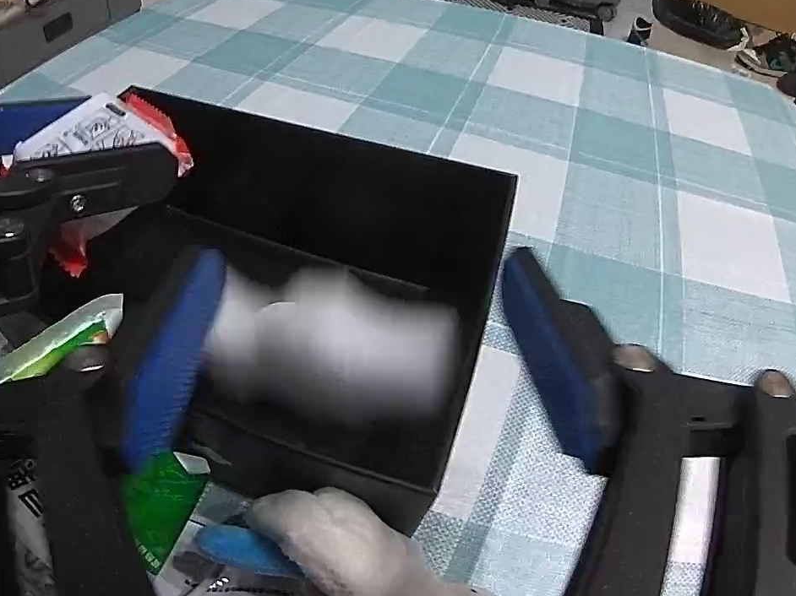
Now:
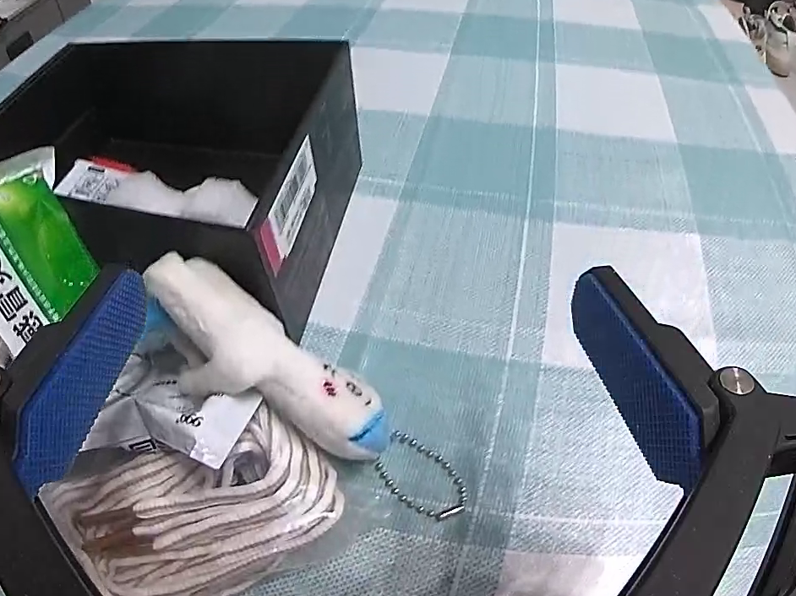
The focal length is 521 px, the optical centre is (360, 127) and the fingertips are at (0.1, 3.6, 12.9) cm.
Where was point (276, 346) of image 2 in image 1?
out of view
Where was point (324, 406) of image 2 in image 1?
out of view
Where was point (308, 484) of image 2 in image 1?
out of view
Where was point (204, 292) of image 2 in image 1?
[365, 567]
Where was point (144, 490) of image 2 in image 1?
out of view
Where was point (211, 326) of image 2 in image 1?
out of view
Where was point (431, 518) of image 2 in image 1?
out of view
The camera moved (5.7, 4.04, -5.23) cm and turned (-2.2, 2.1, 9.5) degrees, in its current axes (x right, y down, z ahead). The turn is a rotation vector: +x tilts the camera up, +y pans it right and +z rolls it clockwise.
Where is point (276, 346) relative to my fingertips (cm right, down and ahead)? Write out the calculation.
Same point in image 1: out of view, so can't triangulate
Depth by eye ≈ 14.1 cm
Right of the camera ≈ -2.5 cm
Down from the camera ≈ 6.4 cm
Offset = (right, down, depth) − fingertips = (-2.5, 6.4, 14.1) − (0.1, 3.6, 12.9) = (-2.6, 2.8, 1.2) cm
If I closed now, would that point be between the fingertips? no
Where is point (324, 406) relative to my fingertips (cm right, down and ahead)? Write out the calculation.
Same point in image 1: out of view, so can't triangulate
Depth by eye ≈ 13.6 cm
Right of the camera ≈ -1.1 cm
Down from the camera ≈ 8.1 cm
Offset = (right, down, depth) − fingertips = (-1.1, 8.1, 13.6) − (0.1, 3.6, 12.9) = (-1.2, 4.5, 0.7) cm
If I closed now, would that point be between the fingertips? no
